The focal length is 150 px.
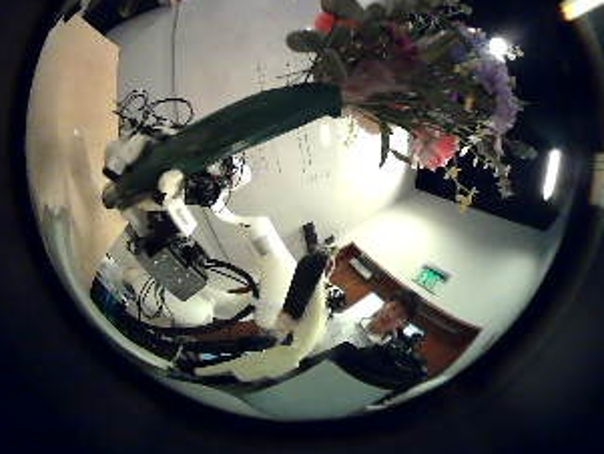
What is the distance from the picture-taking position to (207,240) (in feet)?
4.11

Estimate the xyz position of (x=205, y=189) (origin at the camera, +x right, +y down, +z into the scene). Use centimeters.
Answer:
(-11.3, -3.3, 16.1)

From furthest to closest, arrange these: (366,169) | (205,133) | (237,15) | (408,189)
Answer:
(408,189), (366,169), (237,15), (205,133)

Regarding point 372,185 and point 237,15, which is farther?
point 372,185

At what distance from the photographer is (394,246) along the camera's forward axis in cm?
153.1

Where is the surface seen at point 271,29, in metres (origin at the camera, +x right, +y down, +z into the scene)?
(-0.239, -1.314, 0.412)

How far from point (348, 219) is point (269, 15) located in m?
2.10

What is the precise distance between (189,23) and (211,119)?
4.472 feet

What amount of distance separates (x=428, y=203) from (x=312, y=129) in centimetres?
189.6

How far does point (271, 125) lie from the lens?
0.08m

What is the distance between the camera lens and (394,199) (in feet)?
6.42

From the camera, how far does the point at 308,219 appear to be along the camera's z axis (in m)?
1.47

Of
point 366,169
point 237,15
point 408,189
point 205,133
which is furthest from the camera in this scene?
point 408,189

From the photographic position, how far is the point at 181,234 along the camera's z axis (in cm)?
11.9

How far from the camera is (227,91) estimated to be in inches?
24.97

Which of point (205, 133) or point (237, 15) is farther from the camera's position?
point (237, 15)

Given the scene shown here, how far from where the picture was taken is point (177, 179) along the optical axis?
0.10 meters

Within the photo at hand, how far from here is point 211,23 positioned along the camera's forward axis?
25.2 cm

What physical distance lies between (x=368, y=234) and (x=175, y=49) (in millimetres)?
2448

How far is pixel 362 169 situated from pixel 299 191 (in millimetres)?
711

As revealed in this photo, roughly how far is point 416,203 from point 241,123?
2.38 m

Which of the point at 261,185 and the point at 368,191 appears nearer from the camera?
the point at 261,185

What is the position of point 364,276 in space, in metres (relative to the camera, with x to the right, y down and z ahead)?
(0.570, 0.517, 1.513)
